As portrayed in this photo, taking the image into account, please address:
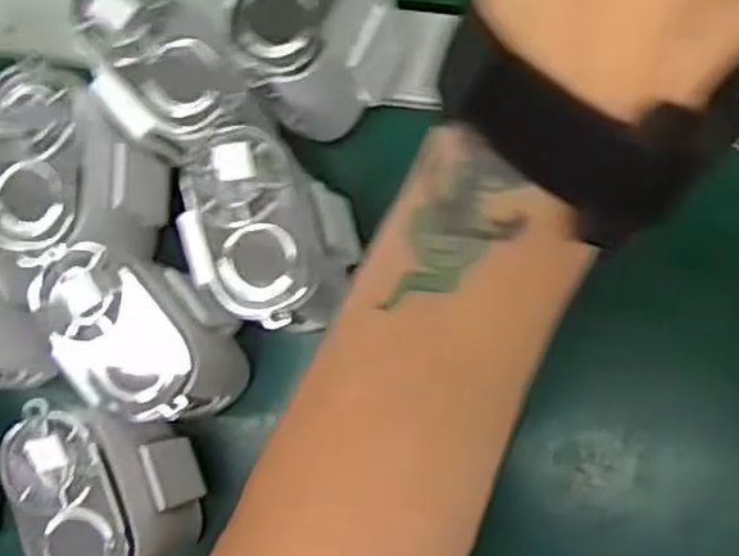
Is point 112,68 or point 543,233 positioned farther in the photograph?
point 112,68

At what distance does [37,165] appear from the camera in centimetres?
32.3

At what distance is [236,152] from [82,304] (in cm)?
7.7

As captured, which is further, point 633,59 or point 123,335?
point 123,335

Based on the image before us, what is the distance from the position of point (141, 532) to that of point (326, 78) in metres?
0.194

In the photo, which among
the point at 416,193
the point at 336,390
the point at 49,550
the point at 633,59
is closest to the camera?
the point at 633,59

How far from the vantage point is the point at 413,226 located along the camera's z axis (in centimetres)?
22.6

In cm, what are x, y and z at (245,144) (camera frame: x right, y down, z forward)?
(-4.2, -4.5, 30.2)

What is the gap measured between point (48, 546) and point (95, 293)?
90 mm

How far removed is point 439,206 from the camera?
218mm

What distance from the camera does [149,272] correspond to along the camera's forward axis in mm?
326

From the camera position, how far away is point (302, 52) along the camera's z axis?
31.9 cm

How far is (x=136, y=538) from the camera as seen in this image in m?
0.309

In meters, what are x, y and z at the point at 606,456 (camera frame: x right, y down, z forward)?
(0.098, 0.074, 0.360)

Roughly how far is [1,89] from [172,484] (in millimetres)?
159

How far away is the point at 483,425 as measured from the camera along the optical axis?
9.69 inches

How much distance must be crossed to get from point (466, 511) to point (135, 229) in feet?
0.635

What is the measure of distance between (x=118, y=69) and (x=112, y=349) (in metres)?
0.102

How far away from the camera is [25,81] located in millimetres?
324

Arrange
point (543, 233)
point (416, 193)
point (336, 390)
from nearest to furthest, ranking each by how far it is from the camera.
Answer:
point (543, 233), point (416, 193), point (336, 390)

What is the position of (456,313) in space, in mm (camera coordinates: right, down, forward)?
(21, 9, 217)

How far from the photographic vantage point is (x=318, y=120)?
1.229ft

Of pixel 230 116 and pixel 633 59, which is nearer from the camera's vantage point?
pixel 633 59
